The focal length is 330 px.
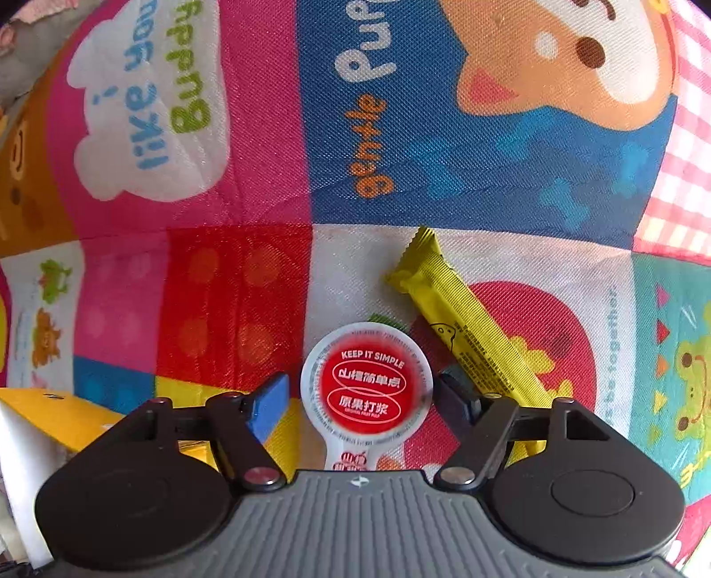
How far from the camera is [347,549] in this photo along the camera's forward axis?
0.040 metres

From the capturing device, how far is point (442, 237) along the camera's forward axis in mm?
171

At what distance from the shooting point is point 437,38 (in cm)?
10.6

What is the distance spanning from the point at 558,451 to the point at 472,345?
8.6 cm

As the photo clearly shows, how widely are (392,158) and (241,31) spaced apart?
0.098 metres

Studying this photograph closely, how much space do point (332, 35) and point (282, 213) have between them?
0.321 feet

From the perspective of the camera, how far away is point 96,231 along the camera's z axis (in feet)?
0.610

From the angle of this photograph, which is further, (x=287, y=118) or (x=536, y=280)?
(x=536, y=280)

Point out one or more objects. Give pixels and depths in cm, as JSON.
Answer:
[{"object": "round red-lidded snack cup", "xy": [368, 387], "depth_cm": 12.9}, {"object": "long yellow snack bar", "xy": [462, 324], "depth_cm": 14.4}, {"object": "colourful cartoon play mat", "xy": [249, 284], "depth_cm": 18.0}]

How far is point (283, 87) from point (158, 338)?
16.1 cm

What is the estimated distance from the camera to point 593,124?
0.381 ft

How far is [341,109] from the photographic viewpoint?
13.4 centimetres

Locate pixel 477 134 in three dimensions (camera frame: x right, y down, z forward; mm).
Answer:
(55, -78, 135)

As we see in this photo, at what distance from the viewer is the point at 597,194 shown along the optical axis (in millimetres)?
142

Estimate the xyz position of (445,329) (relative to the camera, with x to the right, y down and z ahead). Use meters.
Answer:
(0.039, 0.013, 0.148)

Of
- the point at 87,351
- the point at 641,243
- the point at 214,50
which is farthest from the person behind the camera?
the point at 87,351

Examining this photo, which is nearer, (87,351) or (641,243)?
(641,243)

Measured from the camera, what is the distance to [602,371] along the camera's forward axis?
5.96 inches
